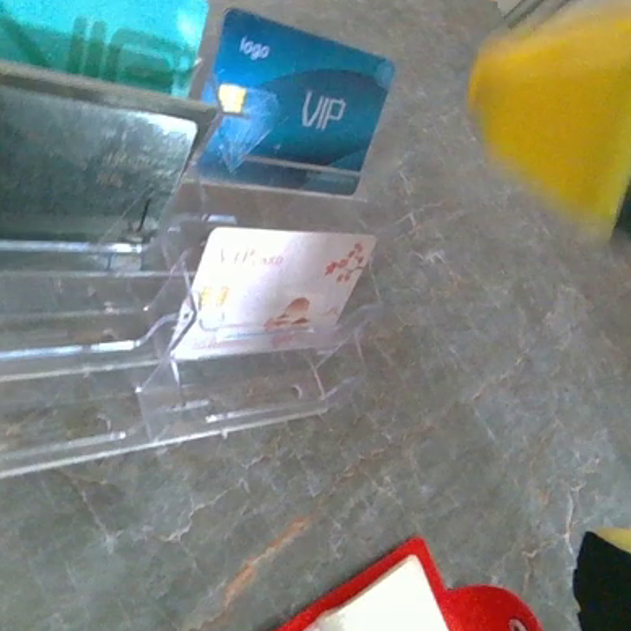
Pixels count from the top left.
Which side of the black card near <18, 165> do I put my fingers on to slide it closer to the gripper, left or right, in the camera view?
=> left
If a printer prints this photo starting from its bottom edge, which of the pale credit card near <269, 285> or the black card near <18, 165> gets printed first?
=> the pale credit card
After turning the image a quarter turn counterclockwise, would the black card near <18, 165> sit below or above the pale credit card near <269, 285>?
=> below
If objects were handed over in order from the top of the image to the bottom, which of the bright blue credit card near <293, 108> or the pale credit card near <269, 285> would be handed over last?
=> the pale credit card
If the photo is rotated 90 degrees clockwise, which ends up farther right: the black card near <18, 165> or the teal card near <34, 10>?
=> the teal card
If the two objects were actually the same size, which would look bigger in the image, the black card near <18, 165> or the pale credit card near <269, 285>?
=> the black card
